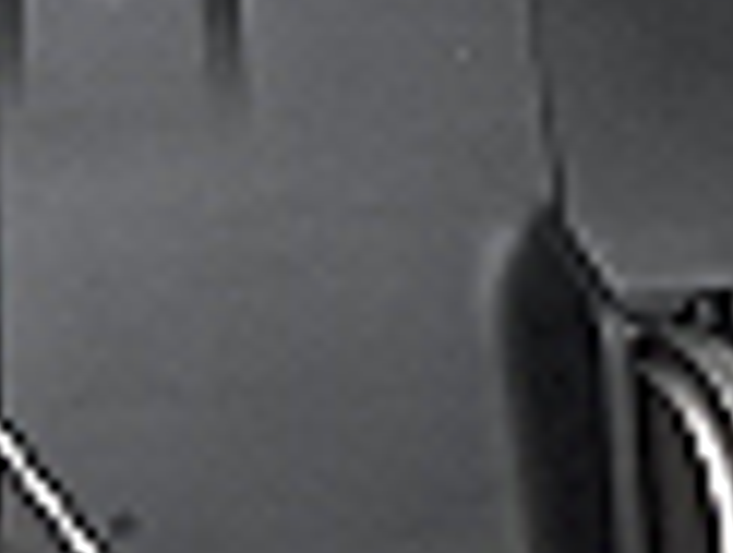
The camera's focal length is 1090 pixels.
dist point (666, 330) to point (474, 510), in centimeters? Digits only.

10.0

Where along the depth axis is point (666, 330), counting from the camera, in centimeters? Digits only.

39.6

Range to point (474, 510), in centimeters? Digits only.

42.3

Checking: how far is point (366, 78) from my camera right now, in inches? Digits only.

17.5

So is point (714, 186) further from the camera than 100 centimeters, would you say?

No.

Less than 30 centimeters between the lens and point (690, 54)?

No.

